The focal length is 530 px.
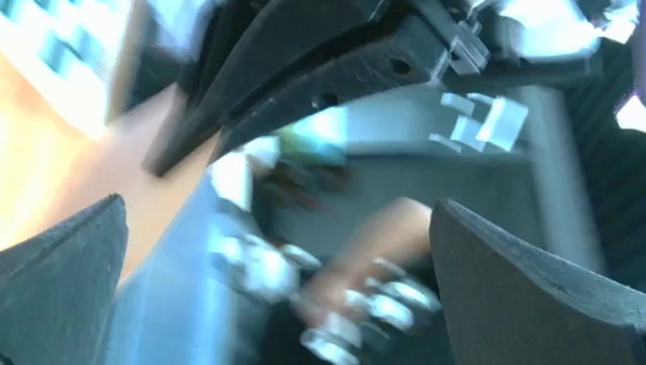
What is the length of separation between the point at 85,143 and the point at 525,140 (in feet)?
14.387

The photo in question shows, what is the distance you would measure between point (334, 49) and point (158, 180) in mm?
85

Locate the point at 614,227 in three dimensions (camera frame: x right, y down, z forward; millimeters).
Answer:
(1858, 279, 3544)

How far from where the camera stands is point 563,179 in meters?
4.095

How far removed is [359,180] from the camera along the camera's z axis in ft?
14.334

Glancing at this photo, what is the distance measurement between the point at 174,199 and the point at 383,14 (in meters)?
0.108

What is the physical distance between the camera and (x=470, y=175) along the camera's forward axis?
4363 millimetres

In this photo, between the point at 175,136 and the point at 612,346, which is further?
the point at 175,136

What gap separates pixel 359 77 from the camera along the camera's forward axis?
17.0 centimetres

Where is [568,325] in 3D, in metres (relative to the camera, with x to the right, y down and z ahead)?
(0.036, 0.021, 0.083)

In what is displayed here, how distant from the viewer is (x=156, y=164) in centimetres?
20.2

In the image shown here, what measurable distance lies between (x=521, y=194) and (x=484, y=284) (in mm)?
4423

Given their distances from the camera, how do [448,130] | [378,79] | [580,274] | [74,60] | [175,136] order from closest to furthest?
[580,274]
[378,79]
[175,136]
[74,60]
[448,130]

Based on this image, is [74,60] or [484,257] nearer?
[484,257]

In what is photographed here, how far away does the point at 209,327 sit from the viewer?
0.934 m

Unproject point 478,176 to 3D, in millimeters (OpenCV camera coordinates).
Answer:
(1238, -51, 4352)

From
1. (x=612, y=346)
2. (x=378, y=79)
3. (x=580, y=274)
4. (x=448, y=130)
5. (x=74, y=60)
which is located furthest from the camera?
(x=448, y=130)

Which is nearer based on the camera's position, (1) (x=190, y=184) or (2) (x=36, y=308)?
(2) (x=36, y=308)

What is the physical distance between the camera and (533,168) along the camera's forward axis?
4251 millimetres

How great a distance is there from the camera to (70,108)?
0.448m

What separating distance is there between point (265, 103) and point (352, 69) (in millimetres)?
36

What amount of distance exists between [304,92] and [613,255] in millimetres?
3892

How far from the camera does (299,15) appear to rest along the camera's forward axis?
155mm
